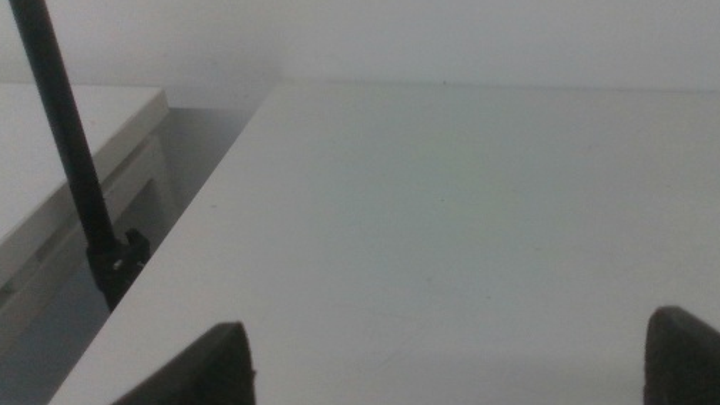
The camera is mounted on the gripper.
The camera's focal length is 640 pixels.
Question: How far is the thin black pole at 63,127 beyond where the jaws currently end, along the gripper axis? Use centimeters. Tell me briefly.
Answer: Still 31.7cm.

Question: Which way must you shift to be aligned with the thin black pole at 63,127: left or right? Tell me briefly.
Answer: I'm going with left.

